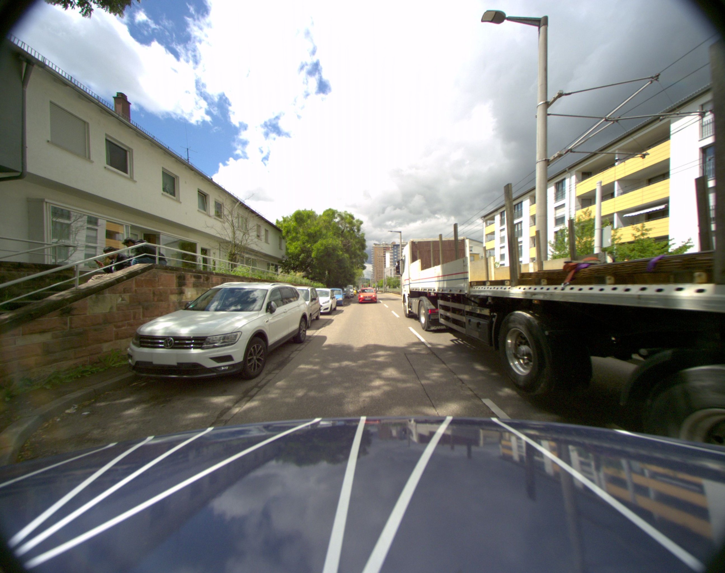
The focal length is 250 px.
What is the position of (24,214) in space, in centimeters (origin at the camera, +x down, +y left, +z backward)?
(-226, 1027, -771)

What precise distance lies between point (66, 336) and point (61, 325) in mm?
185

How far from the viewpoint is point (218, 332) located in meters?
3.97

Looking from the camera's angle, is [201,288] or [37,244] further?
[37,244]

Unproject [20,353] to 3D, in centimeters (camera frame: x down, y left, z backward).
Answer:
(84, 450, -333)

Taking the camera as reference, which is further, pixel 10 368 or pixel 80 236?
pixel 80 236

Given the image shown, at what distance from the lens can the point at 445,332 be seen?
24.8 feet

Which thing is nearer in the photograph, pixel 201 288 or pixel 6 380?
pixel 6 380

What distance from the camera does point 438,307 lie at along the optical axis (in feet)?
25.6

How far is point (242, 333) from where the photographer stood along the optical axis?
13.5 feet

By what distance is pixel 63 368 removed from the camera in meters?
3.81

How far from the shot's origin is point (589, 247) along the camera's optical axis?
15.5ft

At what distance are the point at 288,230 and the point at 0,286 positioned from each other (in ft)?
76.4

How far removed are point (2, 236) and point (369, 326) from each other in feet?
38.2

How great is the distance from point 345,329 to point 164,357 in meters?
6.89

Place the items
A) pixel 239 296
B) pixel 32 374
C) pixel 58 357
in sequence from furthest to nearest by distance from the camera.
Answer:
pixel 239 296, pixel 58 357, pixel 32 374

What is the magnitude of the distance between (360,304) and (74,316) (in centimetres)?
1966

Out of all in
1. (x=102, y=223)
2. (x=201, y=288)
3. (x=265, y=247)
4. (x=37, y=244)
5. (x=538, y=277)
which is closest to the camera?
(x=538, y=277)

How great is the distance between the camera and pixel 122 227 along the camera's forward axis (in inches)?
407

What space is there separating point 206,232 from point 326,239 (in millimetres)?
11578

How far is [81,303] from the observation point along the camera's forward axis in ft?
13.2

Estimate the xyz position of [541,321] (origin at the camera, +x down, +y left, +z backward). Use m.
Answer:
(0.34, -1.87, -2.68)

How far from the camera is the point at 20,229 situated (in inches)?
300
